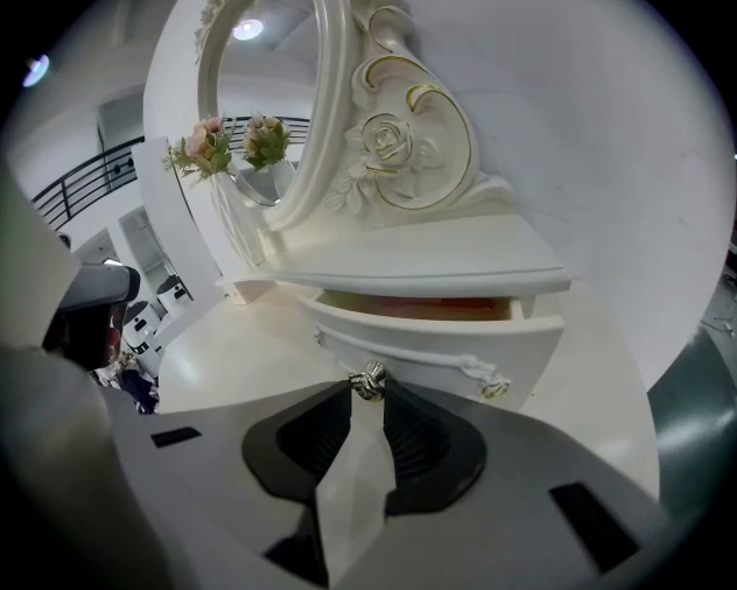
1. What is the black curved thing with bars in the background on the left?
It is a railing.
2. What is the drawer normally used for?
Storing small items
3. From the viewpoint of this shot, is the spot at pixel x=407, y=190 under 7 centimeters away? Answer in JSON.
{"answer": false}
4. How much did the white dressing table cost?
The photo can't show what the dressing table cost.
